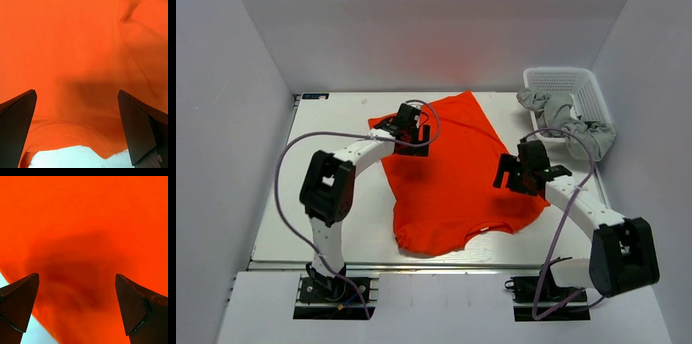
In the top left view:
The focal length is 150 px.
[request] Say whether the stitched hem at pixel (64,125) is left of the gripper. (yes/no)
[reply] Yes.
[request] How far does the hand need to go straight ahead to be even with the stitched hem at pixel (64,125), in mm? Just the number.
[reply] 13
